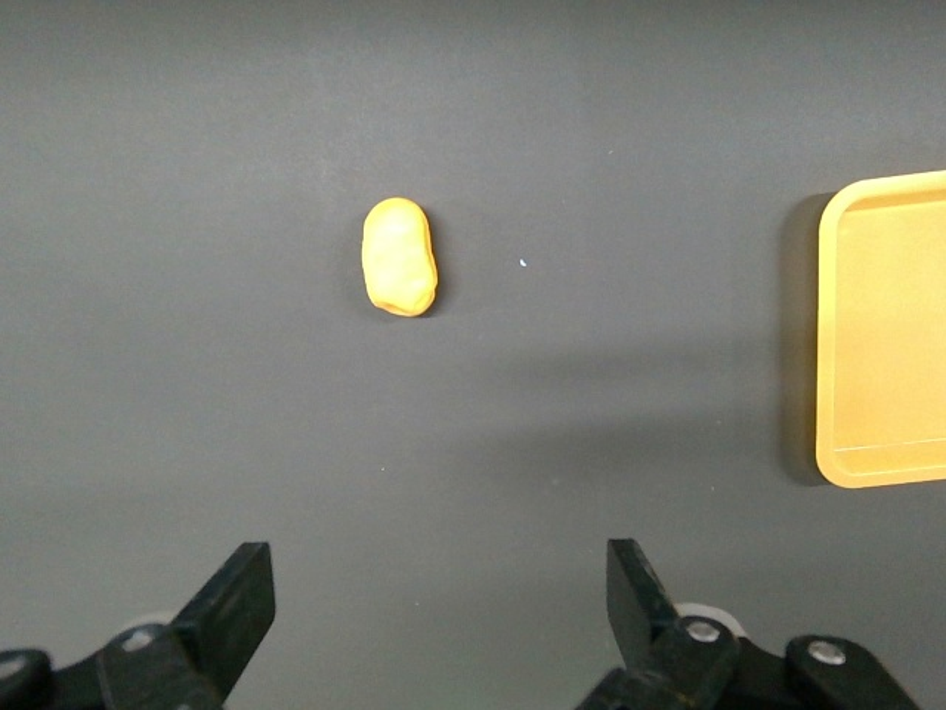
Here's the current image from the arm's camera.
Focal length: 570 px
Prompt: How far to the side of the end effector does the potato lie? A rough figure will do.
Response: 50 mm to the left

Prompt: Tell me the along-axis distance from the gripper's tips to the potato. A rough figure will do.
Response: 289 mm

